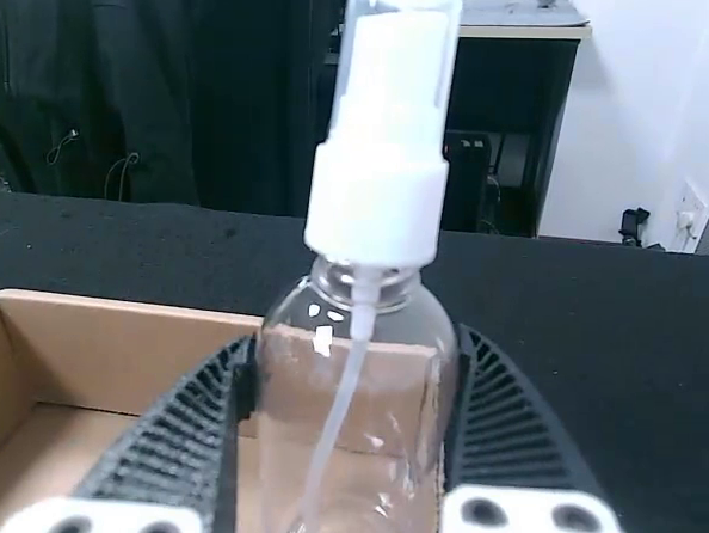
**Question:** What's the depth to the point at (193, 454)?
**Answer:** Looks like 87 mm.

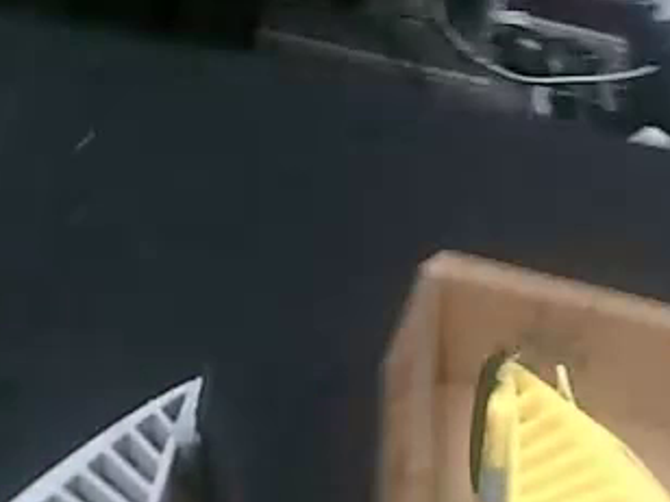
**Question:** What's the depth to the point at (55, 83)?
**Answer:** Looks like 386 mm.

